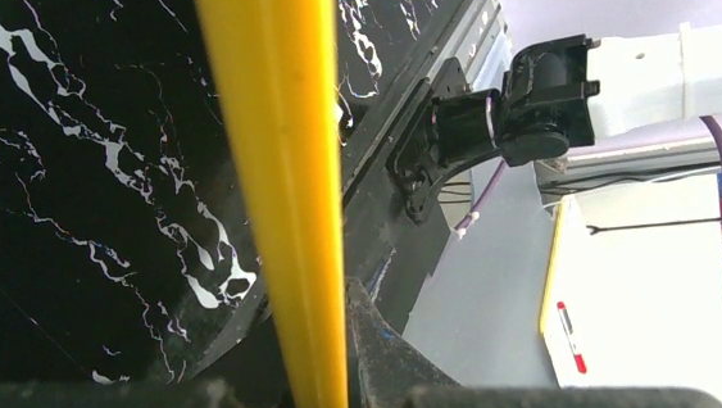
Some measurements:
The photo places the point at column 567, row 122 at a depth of 0.443 meters.
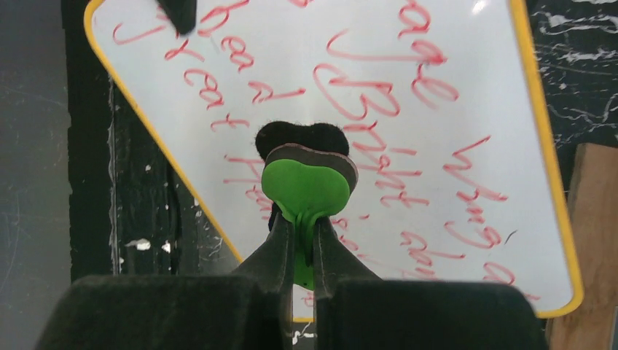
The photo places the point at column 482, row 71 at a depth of 0.173 meters.
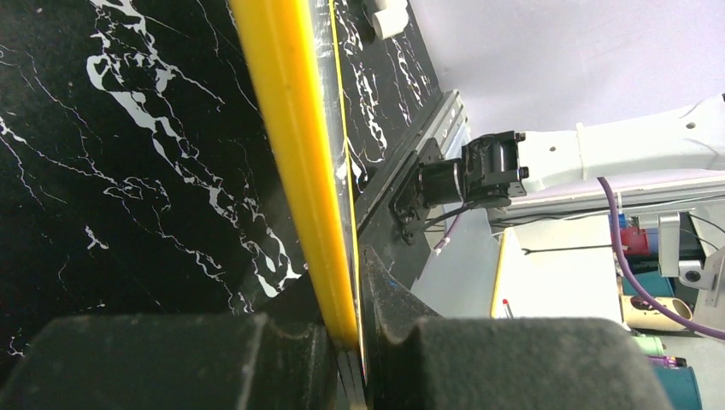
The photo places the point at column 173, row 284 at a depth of 0.234 meters.
